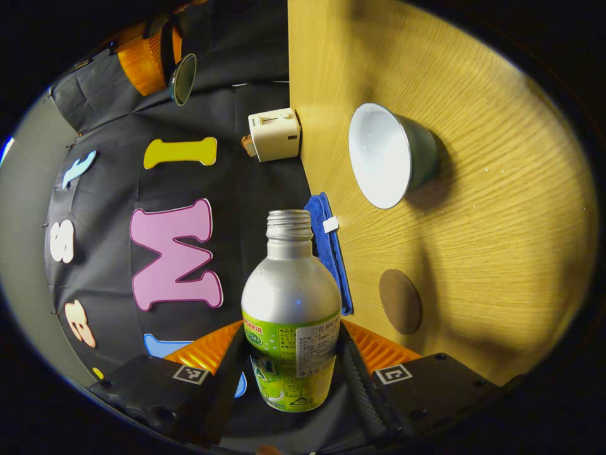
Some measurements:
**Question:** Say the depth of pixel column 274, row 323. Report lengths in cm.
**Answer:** Depth: 9.3cm.

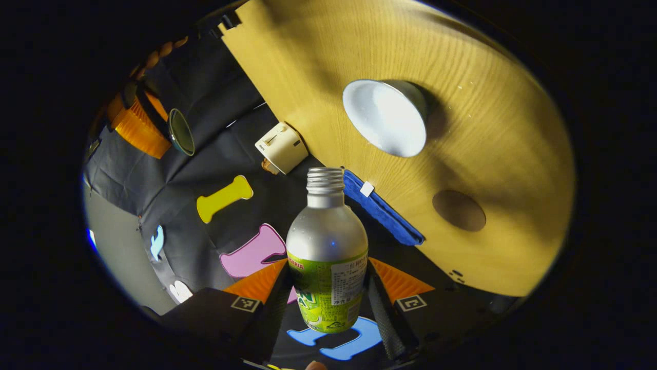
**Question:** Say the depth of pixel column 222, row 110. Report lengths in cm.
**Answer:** Depth: 61.3cm.

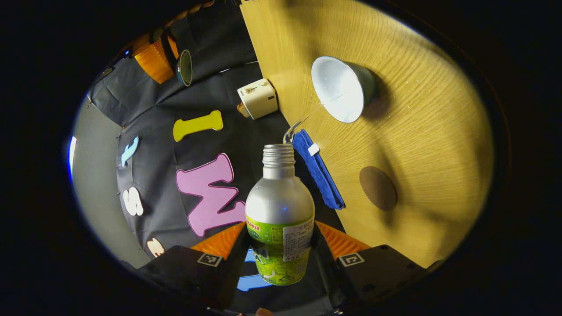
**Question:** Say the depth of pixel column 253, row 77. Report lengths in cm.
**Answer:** Depth: 73.1cm.

